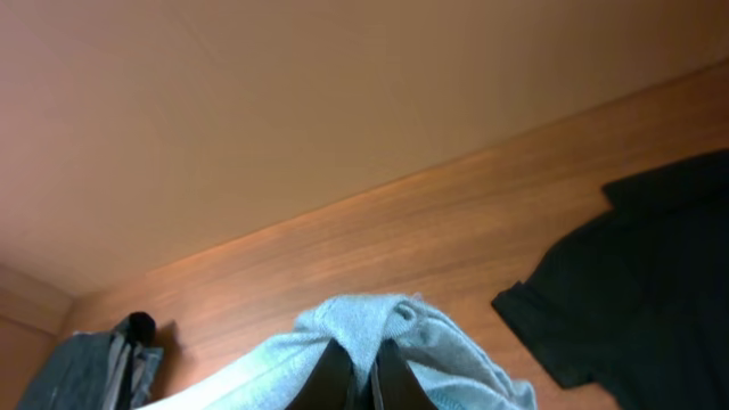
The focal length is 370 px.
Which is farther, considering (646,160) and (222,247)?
(222,247)

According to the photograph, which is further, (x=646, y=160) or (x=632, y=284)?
(x=646, y=160)

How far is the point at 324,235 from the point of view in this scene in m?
0.759

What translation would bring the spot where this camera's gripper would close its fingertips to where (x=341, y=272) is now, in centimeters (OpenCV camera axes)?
(-3.6, 9.2, 58.8)

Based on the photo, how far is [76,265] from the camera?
91.2 centimetres

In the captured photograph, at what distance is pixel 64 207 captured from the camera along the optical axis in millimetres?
753

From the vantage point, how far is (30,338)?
91.9cm

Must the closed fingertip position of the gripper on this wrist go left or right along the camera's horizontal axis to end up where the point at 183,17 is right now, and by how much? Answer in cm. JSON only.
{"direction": "left", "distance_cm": 23.8}

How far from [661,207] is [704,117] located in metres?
0.190

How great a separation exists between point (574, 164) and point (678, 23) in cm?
24.8

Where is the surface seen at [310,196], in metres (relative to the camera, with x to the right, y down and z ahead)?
(-0.107, -0.016, 0.784)

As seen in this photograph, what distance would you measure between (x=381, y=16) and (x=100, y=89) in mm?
439

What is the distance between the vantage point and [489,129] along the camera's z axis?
0.683 meters

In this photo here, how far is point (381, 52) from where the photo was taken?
551 mm

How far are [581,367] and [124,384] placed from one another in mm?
730

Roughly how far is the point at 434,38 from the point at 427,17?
3.3 centimetres

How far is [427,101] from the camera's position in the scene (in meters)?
0.625

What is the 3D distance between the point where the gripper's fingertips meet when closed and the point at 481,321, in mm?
485

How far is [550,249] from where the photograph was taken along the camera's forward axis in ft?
1.772

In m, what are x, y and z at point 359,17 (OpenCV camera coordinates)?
(-0.002, -0.257, 0.509)

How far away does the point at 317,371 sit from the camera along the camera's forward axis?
2.58 inches

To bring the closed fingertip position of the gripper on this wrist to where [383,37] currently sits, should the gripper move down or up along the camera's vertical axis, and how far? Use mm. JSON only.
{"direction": "up", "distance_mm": 276}

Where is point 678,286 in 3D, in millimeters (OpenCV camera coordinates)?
(390, 101, 449)

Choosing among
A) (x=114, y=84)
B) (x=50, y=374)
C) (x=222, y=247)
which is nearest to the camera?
(x=114, y=84)

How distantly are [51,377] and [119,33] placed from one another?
611 mm

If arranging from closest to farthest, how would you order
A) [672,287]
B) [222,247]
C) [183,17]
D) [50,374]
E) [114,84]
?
1. [672,287]
2. [183,17]
3. [114,84]
4. [50,374]
5. [222,247]

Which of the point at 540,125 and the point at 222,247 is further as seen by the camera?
the point at 222,247
